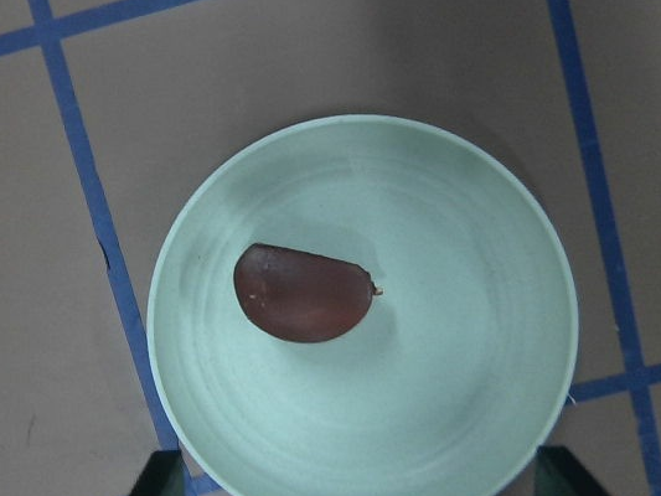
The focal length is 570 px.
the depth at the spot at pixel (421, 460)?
11.4 in

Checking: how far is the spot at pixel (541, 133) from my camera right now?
11.1 in

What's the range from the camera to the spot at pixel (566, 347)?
10.5 in

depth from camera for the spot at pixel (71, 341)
11.4 in

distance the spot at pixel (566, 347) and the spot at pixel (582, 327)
1.2 in

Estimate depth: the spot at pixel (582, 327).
11.5 in

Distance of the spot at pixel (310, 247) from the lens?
11.2 in

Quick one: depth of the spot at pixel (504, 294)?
11.2 in

